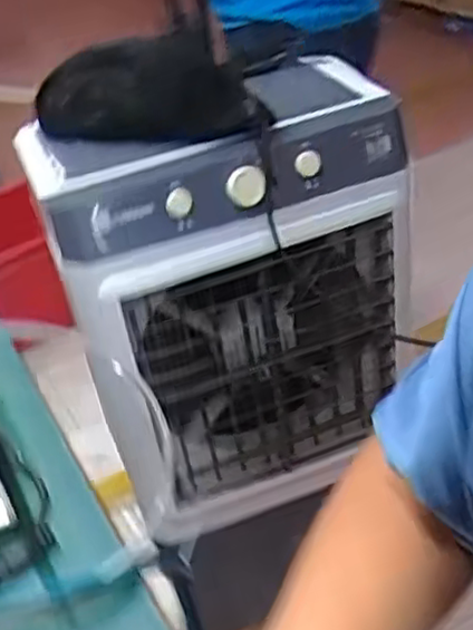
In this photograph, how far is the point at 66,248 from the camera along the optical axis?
0.801 m

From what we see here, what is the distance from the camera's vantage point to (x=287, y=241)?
0.865 meters

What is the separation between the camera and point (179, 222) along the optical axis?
0.830 meters

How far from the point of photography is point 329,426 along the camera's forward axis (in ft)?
3.606

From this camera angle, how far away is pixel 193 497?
1021 millimetres

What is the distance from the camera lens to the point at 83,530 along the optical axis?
64.1 cm

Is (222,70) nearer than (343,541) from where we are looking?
No

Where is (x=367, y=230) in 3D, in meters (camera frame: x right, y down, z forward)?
(0.150, -0.096, 0.908)

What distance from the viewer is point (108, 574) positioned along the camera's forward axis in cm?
56.5

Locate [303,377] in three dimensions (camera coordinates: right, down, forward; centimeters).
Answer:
(8.6, 8.0, 99.4)

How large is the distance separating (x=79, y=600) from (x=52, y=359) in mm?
1296

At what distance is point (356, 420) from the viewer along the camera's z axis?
3.596ft

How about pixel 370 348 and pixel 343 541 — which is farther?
pixel 370 348

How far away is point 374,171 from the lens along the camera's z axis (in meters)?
0.881

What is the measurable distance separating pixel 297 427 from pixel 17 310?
1150 mm

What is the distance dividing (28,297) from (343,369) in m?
1.191

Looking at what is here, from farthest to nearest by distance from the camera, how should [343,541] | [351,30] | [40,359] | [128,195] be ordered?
1. [40,359]
2. [351,30]
3. [128,195]
4. [343,541]

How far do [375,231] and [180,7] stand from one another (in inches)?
28.55

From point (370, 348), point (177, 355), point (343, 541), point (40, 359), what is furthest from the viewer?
point (40, 359)

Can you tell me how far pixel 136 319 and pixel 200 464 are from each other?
26.1 cm

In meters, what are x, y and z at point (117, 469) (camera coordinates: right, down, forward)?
(-0.259, 0.338, 1.668)

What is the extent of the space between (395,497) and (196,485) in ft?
2.059

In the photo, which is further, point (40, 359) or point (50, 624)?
point (40, 359)
